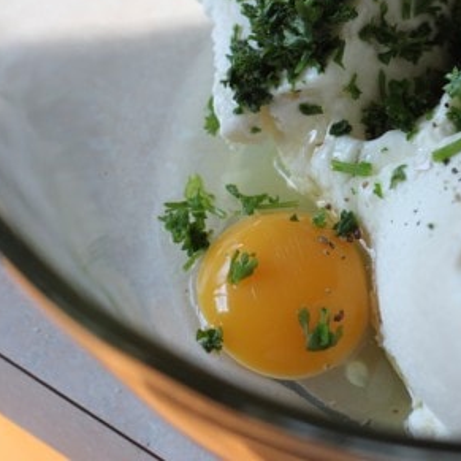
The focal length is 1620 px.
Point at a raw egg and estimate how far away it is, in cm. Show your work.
Pixel: (284, 295)
Endpoints: (206, 252), (361, 338)
Apparent size = sqrt((361 - 206)^2 + (338 - 252)^2) = 177 px
Actual size: about 3.9 cm
Depth = focal length * actual size / apparent size = 1620 * 3.9 / 177 = 35.7 cm
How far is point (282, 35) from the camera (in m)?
0.358
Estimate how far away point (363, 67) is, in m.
0.363
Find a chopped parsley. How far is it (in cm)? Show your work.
Pixel: (190, 219)
Endpoints: (186, 268), (195, 175)
Apparent size = sqrt((195 - 186)^2 + (268 - 175)^2) = 93 px
Actual size: about 2.2 cm
Depth = focal length * actual size / apparent size = 1620 * 2.2 / 93 = 38.3 cm
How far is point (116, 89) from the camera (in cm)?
41.0
